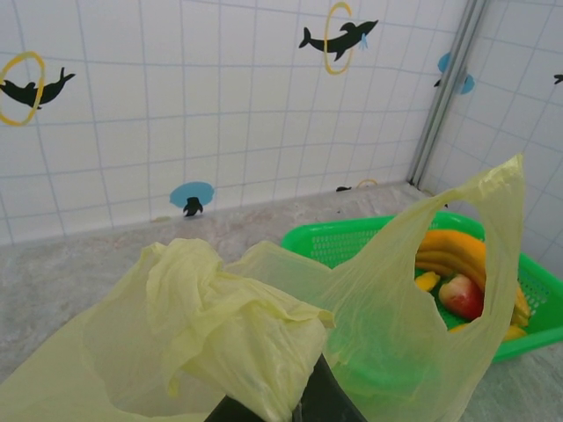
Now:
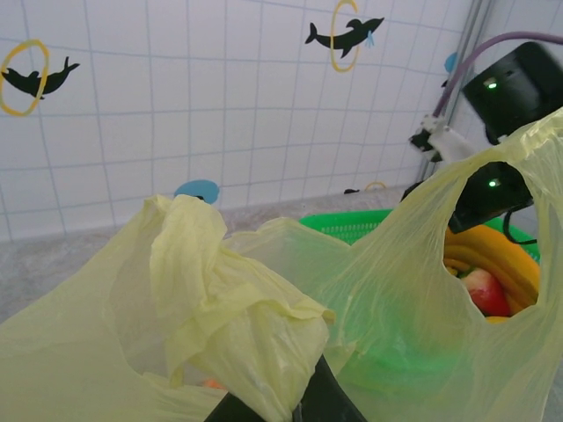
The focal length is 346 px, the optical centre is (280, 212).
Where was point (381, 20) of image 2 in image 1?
[375, 23]
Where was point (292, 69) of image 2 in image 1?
[286, 74]
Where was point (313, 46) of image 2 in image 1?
[307, 50]
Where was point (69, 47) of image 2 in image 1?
[64, 58]
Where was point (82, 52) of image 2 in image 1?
[77, 62]
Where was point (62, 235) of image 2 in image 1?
[61, 238]
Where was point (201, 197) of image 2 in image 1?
[196, 198]
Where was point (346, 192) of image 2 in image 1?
[338, 189]
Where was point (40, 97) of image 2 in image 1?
[37, 107]
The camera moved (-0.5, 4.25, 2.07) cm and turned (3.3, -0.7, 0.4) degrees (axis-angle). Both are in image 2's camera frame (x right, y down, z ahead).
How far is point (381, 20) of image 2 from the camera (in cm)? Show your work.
Match in image 1: (375, 23)
Lens distortion: small
Without the rotation = (375, 23) rotated by (-3.3, 0.7, -0.4) degrees = (376, 47)
Parallax in y = 47 - 20 = 27 px
Pixels from centre = 47 - 212 = -165 px
Depth = (focal length * move down - pixels from centre * move ahead) / parallax = (346 * 4.25 - (-165) * 2.07) / 27 = (1470.5 - (-341.55)) / 27 = 1812.05 / 27 = 67.1 cm
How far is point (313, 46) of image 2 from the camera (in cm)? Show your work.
Match in image 1: (307, 50)
Lens distortion: small
Without the rotation = (307, 50) rotated by (-3.3, 0.7, -0.4) degrees = (310, 73)
Parallax in y = 73 - 46 = 27 px
Pixels from centre = 73 - 212 = -139 px
Depth = (focal length * move down - pixels from centre * move ahead) / parallax = (346 * 4.25 - (-139) * 2.07) / 27 = (1470.5 - (-287.73)) / 27 = 1758.23 / 27 = 65.1 cm
